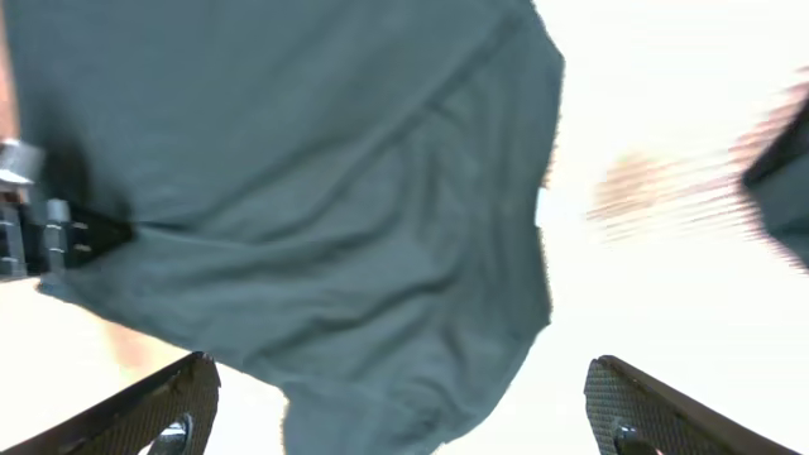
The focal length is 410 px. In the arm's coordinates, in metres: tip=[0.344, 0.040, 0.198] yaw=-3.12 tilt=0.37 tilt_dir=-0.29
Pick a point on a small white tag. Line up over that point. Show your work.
Small white tag: pixel (541, 207)
Where the gripper would land: (509, 188)
Gap right in the picture ≈ 0.023 m
Gap up in the picture ≈ -0.011 m
Picture right, in the arm's axes = (cos(yaw), sin(yaw)) = (cos(-3.12), sin(-3.12)) = (-1.000, -0.022)
Picture up, in the arm's axes = (-sin(yaw), cos(yaw)) = (0.022, -1.000)
Move = gap right · picture right + gap up · picture up = 0.023 · (-1.000, -0.022) + (-0.011) · (0.022, -1.000) = (-0.023, 0.010) m
New position = tip + move = (0.344, 0.040) + (-0.023, 0.010) = (0.321, 0.050) m
Length of the move = √((-0.023)² + 0.010²) = 0.025 m
Lined up before moving (within 0.02 m)? 0.025 ≥ 0.02, so no
